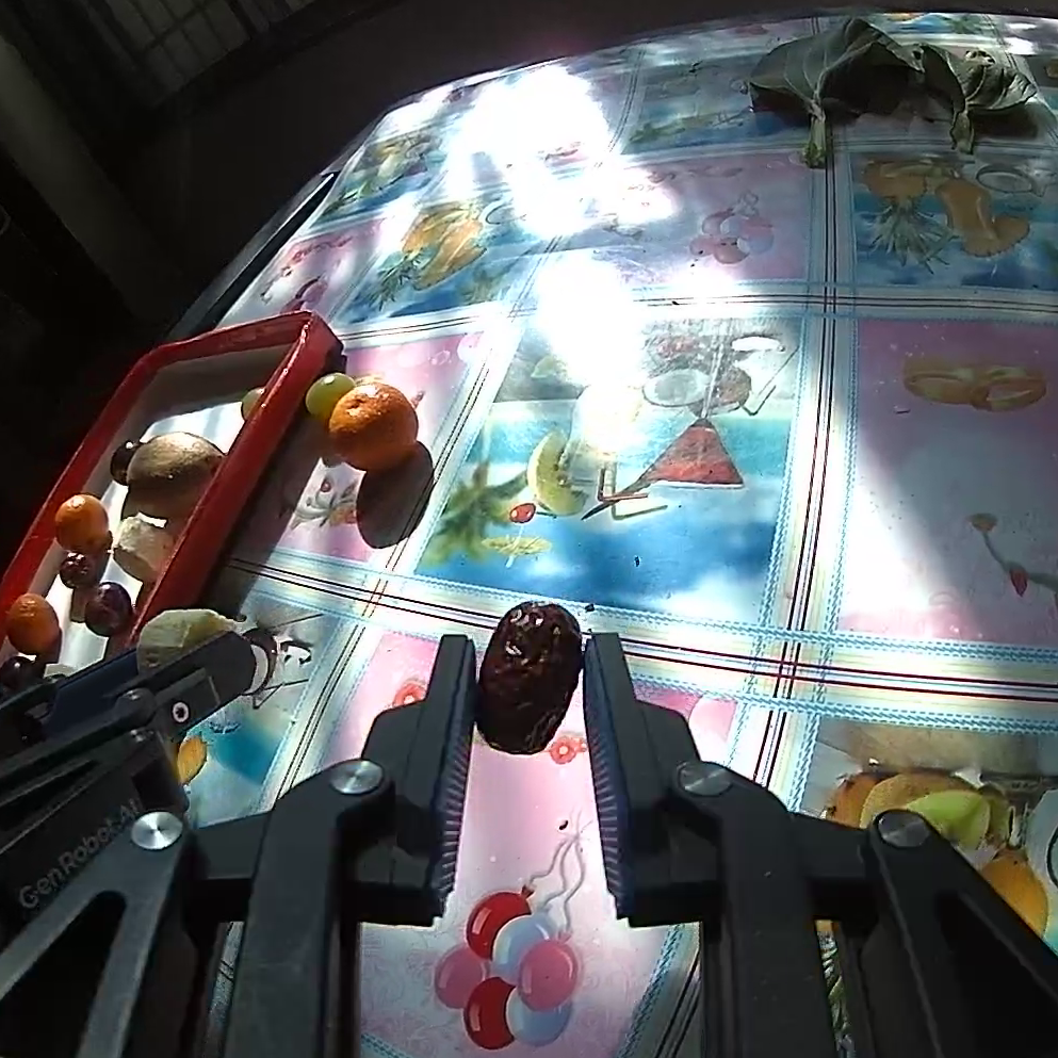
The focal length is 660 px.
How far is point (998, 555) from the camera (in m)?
0.151
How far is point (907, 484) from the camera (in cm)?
17.7
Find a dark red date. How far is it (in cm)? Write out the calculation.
Location: (527, 690)
Opposite edges: (497, 750), (557, 604)
Size in the image = √((557 - 497)² + (750 - 604)²) = 158 px
Physical size ≈ 3.0 cm
Depth = focal length × physical size / size in the image = 660 × 3.0 / 158 = 12.5 cm
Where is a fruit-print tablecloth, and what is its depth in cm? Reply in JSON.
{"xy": [959, 536], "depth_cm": 16.0}
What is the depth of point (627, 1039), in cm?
11.6
